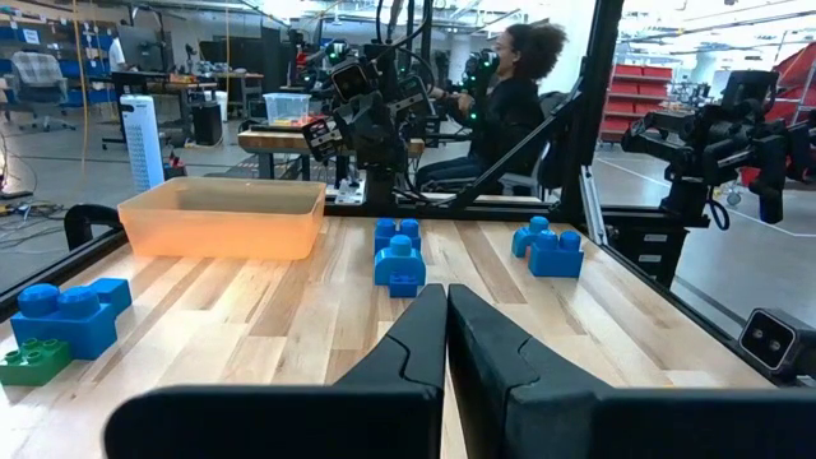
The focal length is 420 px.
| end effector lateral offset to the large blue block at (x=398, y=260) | 0.026 meters to the left |
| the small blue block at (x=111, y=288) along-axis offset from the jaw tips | 0.262 meters |
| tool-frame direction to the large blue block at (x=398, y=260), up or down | down |
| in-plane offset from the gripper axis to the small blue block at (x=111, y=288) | 0.305 meters to the left and 0.133 meters down |
